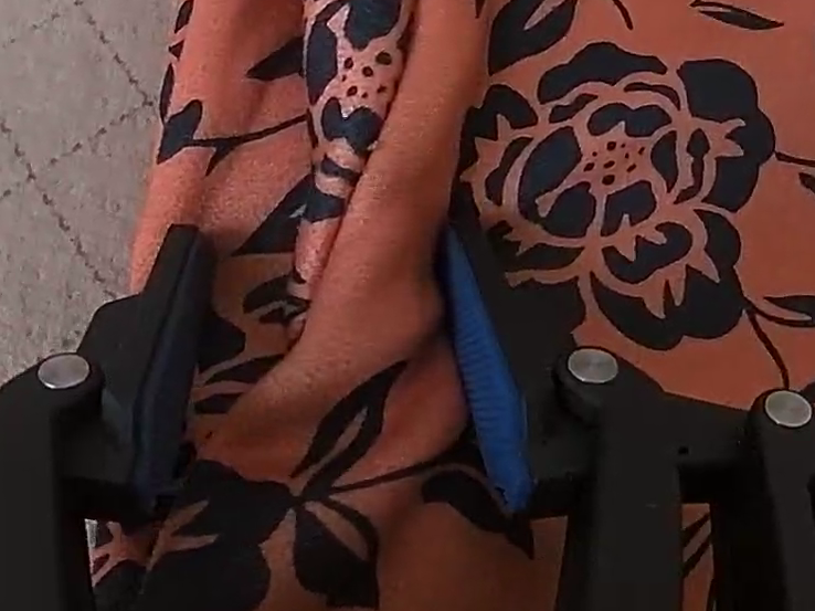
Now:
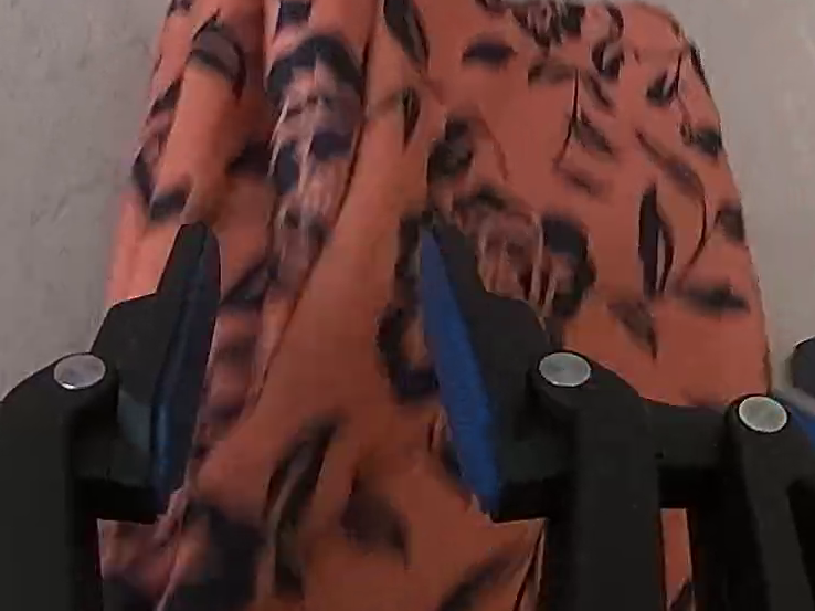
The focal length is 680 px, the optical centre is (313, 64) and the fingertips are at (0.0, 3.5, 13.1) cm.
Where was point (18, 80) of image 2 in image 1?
[39, 14]
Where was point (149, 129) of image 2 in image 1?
[175, 41]
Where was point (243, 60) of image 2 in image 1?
out of view
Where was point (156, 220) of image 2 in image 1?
[167, 149]
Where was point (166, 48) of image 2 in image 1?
out of view
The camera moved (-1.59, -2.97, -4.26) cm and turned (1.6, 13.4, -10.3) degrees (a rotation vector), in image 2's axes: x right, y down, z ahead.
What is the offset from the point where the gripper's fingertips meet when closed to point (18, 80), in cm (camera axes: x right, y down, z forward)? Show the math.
Match in image 1: (39, 14)
Lens distortion: large, but it has little effect on this depth
Corrected for the turn = (39, 14) rotated by (-1.6, -13.4, 10.3) degrees = (-153, -42)
Disparity in x = -153 - 18 = -171 px
Pixels from centre = -153 - 313 = -466 px
Depth = (focal length * move right - pixels from centre * move ahead) / disparity = (680 * (-1.59) - (-466) * (-4.26)) / (-171) = (-1081.2 - 1985.16) / (-171) = -3066.36 / (-171) = 17.9 cm
Right of the camera ~ -8.4 cm
Down from the camera ~ 0.4 cm
From the fingertips = (right, down, depth) - fingertips = (-8.4, 0.4, 17.9) - (0.0, 3.5, 13.1) = (-8.4, -3.1, 4.8) cm
Between the fingers? no
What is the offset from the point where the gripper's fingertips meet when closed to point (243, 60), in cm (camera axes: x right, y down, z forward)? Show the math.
Match in image 1: out of view, so can't triangulate
Depth by eye ~ 18.6 cm
Right of the camera = (x - centre x) * depth / focal length = (243 - 313) * 18.6 / 680 = -1.9 cm
Down from the camera = (y - centre y) * depth / focal length = (60 - 64) * 18.6 / 680 = -0.1 cm
From the fingertips = (right, down, depth) - fingertips = (-1.9, -0.1, 18.6) - (0.0, 3.5, 13.1) = (-1.9, -3.6, 5.5) cm
Between the fingers? no
